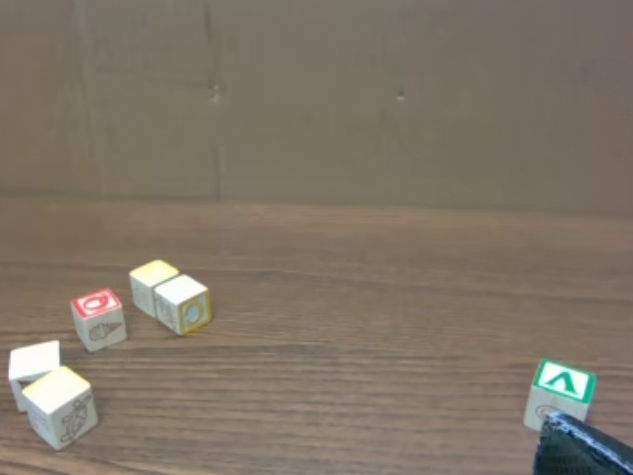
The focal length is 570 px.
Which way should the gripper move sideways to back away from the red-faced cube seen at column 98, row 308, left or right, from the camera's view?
right
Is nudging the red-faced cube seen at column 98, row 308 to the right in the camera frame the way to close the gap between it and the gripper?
yes
